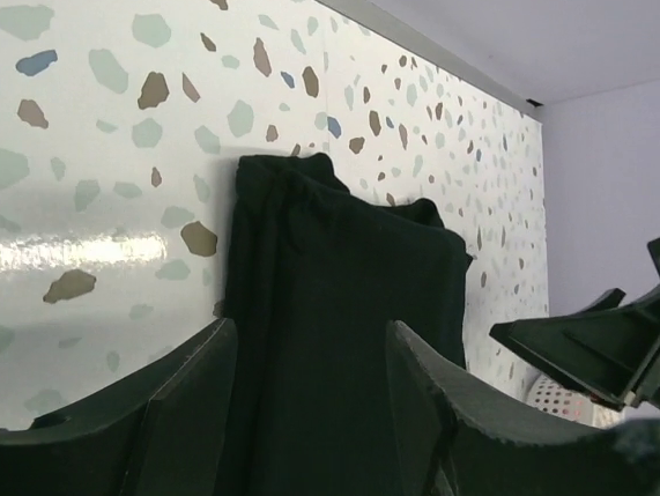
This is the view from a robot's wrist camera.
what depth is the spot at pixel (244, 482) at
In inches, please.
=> 8.7
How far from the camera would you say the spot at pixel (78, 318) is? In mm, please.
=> 176
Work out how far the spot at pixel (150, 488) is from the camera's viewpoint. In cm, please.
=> 7.7
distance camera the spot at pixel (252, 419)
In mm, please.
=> 224
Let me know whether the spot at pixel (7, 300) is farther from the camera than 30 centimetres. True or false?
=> False
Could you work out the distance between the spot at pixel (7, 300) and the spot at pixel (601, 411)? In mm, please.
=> 584
